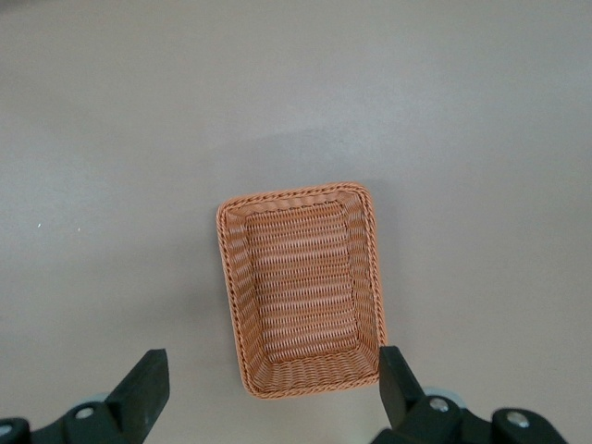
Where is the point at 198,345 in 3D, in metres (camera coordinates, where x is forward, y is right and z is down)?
(0.639, -0.179, 0.219)

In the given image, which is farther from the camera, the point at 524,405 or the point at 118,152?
the point at 524,405

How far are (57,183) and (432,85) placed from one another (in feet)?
2.13

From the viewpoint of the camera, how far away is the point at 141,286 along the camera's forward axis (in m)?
0.62

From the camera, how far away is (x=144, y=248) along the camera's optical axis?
61.7cm

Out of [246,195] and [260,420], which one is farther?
[260,420]

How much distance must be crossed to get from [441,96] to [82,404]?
0.63 m

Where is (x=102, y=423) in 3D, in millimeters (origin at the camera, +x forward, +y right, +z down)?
(99, -55, 56)

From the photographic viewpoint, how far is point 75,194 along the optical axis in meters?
0.60

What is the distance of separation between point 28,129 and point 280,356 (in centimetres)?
57.9

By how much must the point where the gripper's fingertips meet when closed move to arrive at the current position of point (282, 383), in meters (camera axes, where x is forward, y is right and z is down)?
(0.445, -0.016, 0.213)

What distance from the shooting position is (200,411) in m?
0.65

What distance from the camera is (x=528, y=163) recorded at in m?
0.61

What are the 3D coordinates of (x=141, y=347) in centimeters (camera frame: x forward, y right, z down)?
(63.8, -28.2, 22.2)

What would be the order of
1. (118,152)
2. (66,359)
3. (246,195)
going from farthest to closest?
(66,359) → (118,152) → (246,195)

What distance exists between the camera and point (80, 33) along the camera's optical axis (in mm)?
572

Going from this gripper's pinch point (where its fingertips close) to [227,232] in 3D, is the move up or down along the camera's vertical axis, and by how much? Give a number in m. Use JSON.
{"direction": "up", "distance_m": 0.045}

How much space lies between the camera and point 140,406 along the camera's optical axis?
122mm

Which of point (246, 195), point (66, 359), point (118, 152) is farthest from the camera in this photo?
point (66, 359)

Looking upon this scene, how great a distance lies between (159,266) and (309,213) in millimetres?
277

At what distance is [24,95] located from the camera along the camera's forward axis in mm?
583

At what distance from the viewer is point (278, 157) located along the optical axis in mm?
601

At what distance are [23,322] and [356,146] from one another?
0.66m

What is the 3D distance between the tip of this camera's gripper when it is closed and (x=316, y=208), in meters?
0.46

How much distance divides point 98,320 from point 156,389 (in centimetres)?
59.0

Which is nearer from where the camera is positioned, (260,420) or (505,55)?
(505,55)

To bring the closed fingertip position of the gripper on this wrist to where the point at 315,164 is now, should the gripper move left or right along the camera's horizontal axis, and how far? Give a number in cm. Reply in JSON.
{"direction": "right", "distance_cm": 4.1}
